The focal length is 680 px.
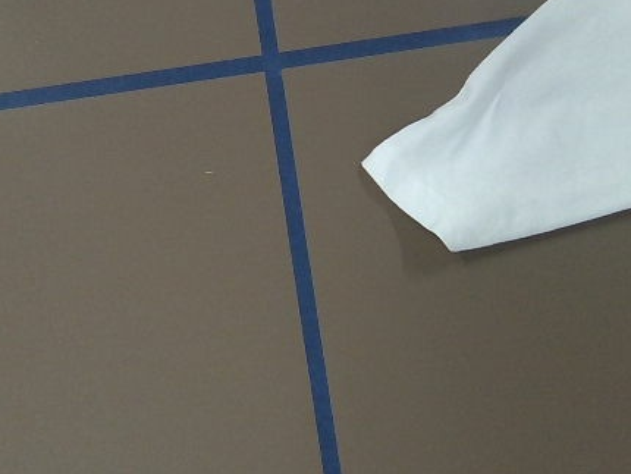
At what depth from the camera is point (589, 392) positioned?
0.400 meters

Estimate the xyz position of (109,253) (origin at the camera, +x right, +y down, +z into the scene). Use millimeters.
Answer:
(-120, 9, 392)

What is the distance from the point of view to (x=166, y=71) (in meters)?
0.396

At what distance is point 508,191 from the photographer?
394 millimetres

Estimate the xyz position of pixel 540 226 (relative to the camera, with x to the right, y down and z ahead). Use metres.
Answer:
(0.127, -0.006, 0.393)

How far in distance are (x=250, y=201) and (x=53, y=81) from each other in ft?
0.449

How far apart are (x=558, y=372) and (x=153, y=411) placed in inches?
9.14

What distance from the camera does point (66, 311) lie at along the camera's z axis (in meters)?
0.391

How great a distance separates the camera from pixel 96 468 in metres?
0.389

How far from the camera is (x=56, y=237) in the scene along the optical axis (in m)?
0.391

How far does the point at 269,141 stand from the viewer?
1.304 feet

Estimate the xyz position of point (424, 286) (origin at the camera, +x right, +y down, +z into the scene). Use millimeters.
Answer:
(63, 29, 398)

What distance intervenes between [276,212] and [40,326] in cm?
15.2

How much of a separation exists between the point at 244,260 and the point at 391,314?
9.0cm

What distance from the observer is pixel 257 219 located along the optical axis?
39.6 cm

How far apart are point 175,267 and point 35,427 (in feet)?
0.397

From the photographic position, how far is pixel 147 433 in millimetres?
390

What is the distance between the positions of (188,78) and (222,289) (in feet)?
0.413
